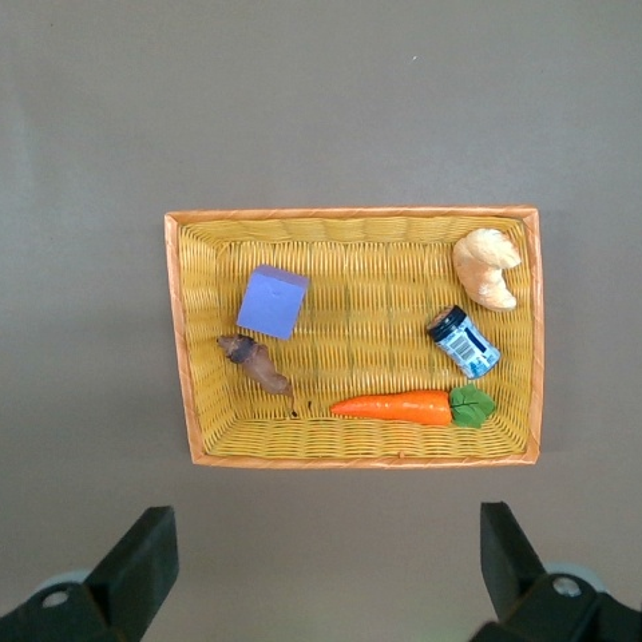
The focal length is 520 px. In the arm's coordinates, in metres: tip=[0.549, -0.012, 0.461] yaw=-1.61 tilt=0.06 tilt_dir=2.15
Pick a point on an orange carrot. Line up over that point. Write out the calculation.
Orange carrot: at (421, 407)
Spot straight below the gripper: (370, 316)
Offset right in the image ≈ 0.059 m
Offset up in the image ≈ -0.106 m
Image right, in the arm's axes = (cos(yaw), sin(yaw)) = (cos(-1.61), sin(-1.61)) = (-0.039, -0.999)
Image up, in the arm's axes = (-sin(yaw), cos(yaw)) = (0.999, -0.039)
Move = offset right · image right + offset up · image up = 0.059 · (-0.039, -0.999) + (-0.106) · (0.999, -0.039) = (-0.108, -0.055) m
Goal = tip + move = (0.549, -0.012) + (-0.108, -0.055) = (0.441, -0.067) m
Distance to move = √((-0.108)² + (-0.055)²) = 0.121 m
Lined up before moving (within 0.02 m)? 0.121 ≥ 0.02, so no
